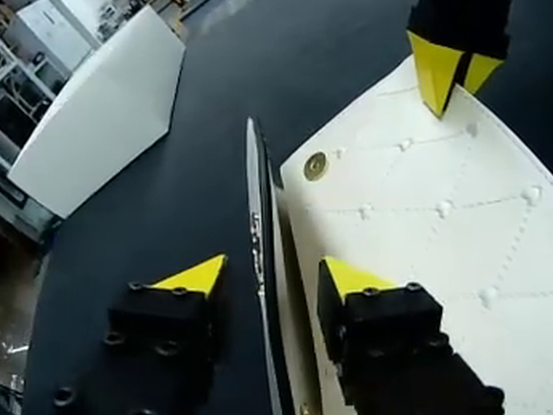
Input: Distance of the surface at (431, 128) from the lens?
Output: 16.0 cm
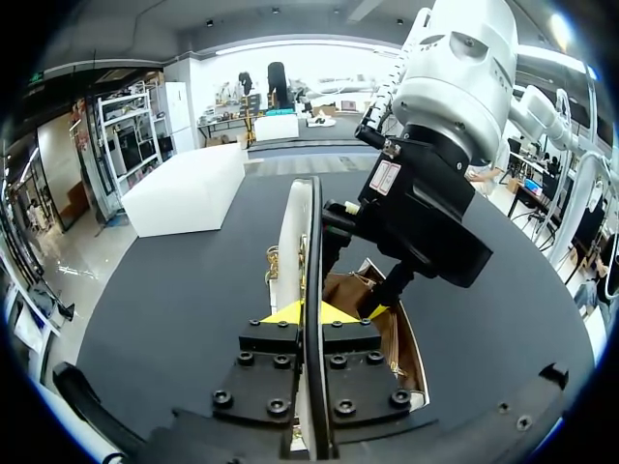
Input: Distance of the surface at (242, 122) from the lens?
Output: 466.4 cm
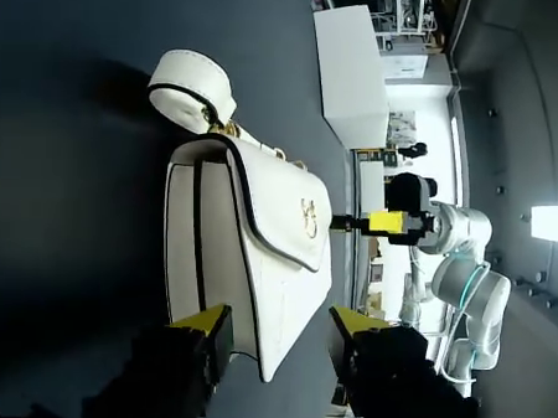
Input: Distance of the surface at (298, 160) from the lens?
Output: 38.6 cm
